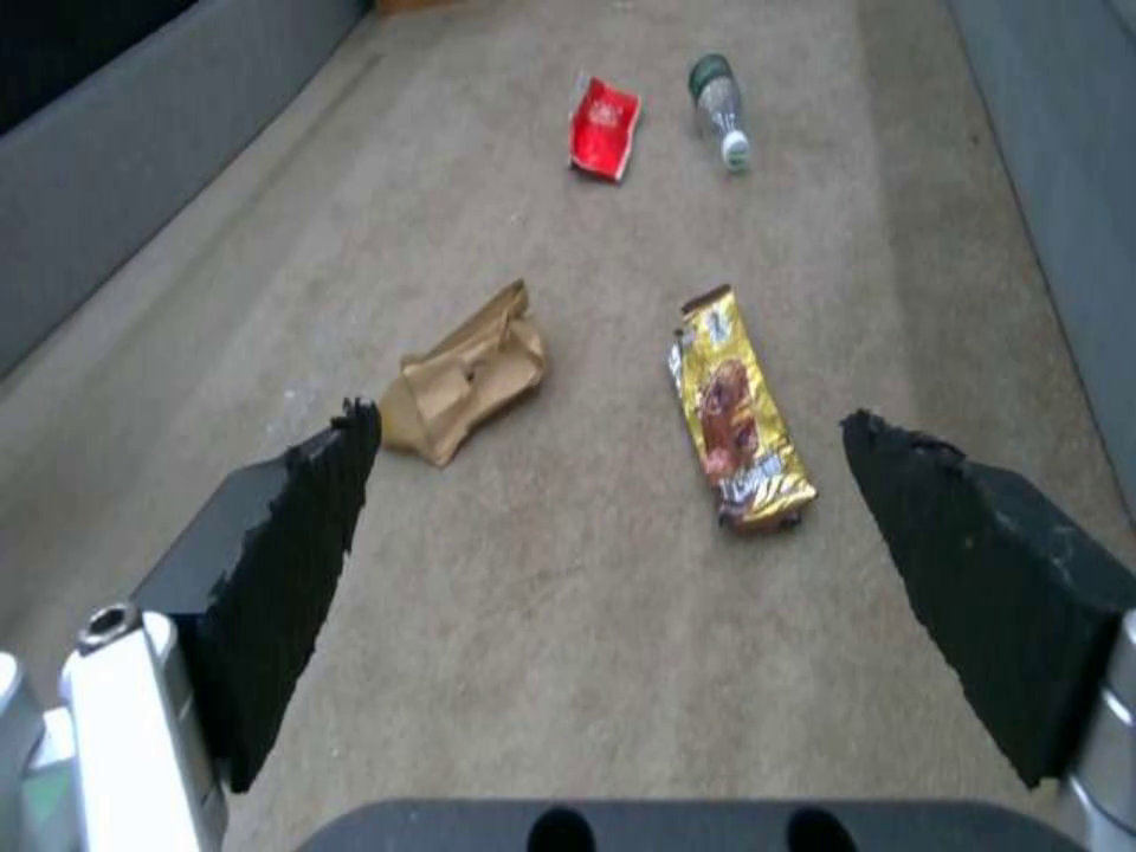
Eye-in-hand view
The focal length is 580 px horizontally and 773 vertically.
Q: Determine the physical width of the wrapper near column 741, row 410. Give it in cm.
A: 7.5
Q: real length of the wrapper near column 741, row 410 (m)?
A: 0.201
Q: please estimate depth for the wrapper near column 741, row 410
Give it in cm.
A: 49.3
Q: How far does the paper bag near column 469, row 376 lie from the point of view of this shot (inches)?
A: 21.6
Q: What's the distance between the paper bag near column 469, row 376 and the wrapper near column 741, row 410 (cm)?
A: 24.9
